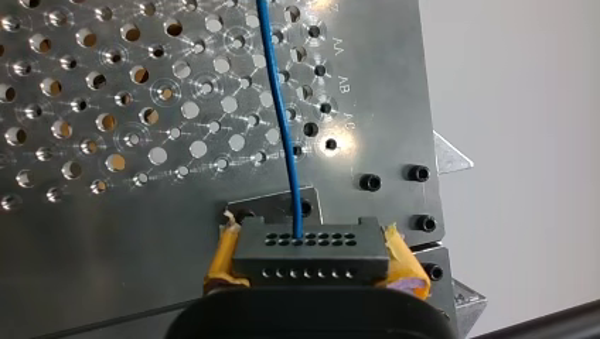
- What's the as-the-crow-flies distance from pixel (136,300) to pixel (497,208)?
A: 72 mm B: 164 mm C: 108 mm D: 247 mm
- D: 247 mm
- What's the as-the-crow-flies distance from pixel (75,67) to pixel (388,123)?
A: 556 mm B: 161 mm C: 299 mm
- B: 161 mm
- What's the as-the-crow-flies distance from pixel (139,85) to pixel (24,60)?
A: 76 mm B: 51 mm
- B: 51 mm
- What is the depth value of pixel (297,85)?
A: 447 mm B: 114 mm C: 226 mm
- C: 226 mm
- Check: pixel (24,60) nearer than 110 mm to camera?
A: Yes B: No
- B: No
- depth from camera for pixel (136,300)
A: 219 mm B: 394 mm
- A: 219 mm
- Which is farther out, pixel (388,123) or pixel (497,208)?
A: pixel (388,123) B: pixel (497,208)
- B: pixel (497,208)
